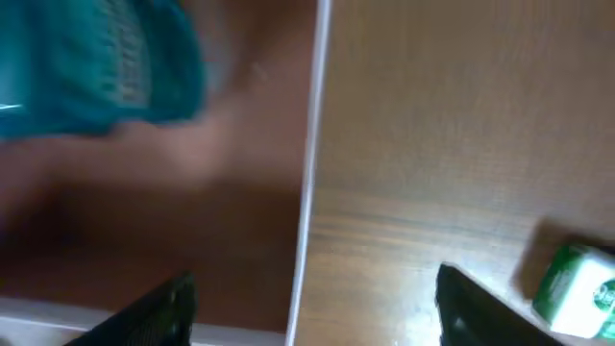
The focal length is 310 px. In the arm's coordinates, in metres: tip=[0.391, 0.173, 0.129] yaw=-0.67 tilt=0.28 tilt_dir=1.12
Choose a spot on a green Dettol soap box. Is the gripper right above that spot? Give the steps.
Green Dettol soap box: at (573, 304)
Spot straight below the gripper: (317, 188)
Offset right in the image ≈ 0.173 m
Offset up in the image ≈ -0.070 m
Image right, in the arm's axes = (cos(yaw), sin(yaw)) = (cos(-0.67), sin(-0.67)) = (0.784, -0.621)
Image up, in the arm's axes = (-sin(yaw), cos(yaw)) = (0.621, 0.784)
Move = offset right × image right + offset up × image up = 0.173 × (0.784, -0.621) + (-0.070) × (0.621, 0.784) = (0.092, -0.162) m
New position = tip + move = (0.391, 0.173) + (0.092, -0.162) = (0.483, 0.011) m
Distance to move = √(0.092² + (-0.162)²) = 0.186 m
Lined up (within 0.02 m)? 0.186 ≥ 0.02, so no
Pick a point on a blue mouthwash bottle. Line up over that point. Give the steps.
Blue mouthwash bottle: at (101, 67)
Spot straight below the gripper: (317, 188)
Offset right in the image ≈ -0.093 m
Offset up in the image ≈ 0.073 m
Image right, in the arm's axes = (cos(yaw), sin(yaw)) = (cos(-0.67), sin(-0.67)) = (0.784, -0.621)
Image up, in the arm's axes = (-sin(yaw), cos(yaw)) = (0.621, 0.784)
Move = offset right × image right + offset up × image up = -0.093 × (0.784, -0.621) + 0.073 × (0.621, 0.784) = (-0.028, 0.115) m
New position = tip + move = (0.391, 0.173) + (-0.028, 0.115) = (0.363, 0.288) m
Distance to move = √((-0.028)² + 0.115²) = 0.118 m
Lined up before moving (within 0.02 m)? 0.118 ≥ 0.02, so no
